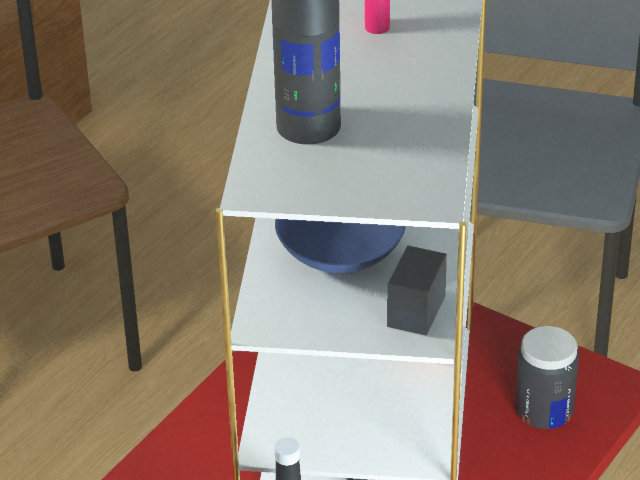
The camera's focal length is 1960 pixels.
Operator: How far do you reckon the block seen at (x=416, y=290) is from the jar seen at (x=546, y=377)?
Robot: ~0.49 m
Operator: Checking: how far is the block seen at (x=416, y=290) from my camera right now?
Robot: ~2.28 m
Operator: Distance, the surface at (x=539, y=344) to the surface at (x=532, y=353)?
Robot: ~0.02 m
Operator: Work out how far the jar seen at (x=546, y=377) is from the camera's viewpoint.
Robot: ~2.71 m
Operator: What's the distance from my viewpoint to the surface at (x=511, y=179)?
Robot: ~3.80 m
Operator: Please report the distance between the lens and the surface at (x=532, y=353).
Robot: ~2.71 m
